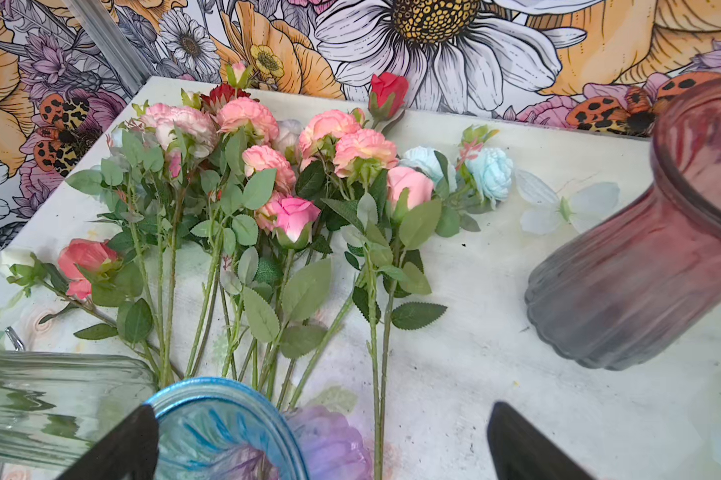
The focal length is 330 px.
- the pink-grey vase at (633, 281) side relative to gripper (left/right): right
